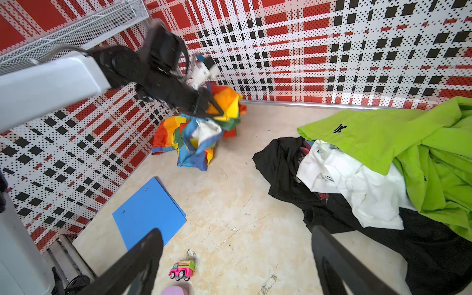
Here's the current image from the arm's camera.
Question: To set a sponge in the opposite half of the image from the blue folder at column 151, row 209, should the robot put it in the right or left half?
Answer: right

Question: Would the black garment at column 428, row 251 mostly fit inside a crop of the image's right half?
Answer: yes

